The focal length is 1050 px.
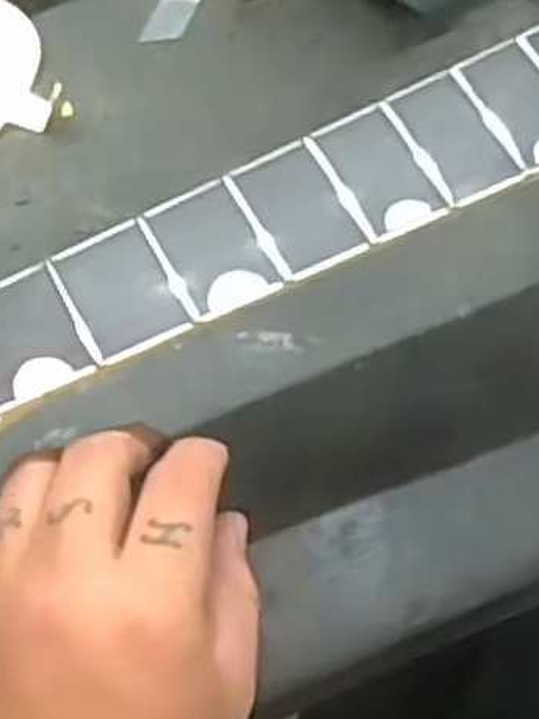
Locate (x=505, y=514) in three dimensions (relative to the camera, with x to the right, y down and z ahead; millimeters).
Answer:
(88, 59, 403)

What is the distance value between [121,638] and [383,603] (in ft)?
0.41

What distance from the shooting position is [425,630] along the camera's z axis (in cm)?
38.1

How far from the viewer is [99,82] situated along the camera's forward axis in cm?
49.2

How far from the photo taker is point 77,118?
0.48m

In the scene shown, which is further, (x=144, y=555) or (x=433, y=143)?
(x=433, y=143)

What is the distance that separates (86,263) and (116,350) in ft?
0.11

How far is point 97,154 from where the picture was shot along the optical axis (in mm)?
476

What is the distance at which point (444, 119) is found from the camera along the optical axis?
365 mm

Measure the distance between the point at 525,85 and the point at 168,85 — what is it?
0.18 m

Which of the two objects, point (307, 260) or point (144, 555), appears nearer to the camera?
point (144, 555)

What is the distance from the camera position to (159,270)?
340mm

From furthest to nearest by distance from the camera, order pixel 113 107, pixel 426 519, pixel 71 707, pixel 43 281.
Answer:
pixel 113 107 > pixel 426 519 > pixel 43 281 > pixel 71 707

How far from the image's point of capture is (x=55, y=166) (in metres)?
0.47

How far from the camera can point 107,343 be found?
0.33 metres

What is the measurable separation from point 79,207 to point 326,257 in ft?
0.53

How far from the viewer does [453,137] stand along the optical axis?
0.36 meters

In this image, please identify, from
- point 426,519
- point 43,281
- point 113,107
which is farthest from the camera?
point 113,107

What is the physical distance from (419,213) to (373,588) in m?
0.13

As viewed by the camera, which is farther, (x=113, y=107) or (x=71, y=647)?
(x=113, y=107)

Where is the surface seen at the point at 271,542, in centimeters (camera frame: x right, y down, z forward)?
(0.1, 6.8, 39.0)

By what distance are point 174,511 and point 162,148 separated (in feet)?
0.73

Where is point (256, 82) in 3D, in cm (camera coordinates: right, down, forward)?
(-0.7, -12.3, 50.0)
